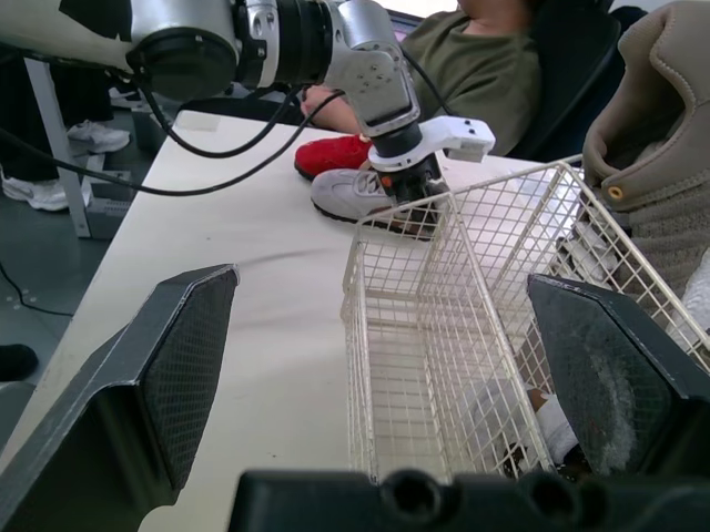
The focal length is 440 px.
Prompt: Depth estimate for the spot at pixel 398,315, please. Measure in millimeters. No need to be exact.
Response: 384 millimetres

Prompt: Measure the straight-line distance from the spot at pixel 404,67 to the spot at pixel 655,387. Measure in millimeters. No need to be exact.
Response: 345 millimetres

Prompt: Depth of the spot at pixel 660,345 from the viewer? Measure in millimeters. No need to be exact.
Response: 66 millimetres

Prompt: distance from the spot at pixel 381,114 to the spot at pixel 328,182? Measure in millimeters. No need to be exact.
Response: 126 millimetres

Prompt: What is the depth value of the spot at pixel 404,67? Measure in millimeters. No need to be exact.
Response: 356 millimetres

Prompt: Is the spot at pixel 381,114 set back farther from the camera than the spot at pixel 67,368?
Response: Yes

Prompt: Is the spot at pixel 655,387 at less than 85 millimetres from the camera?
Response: Yes

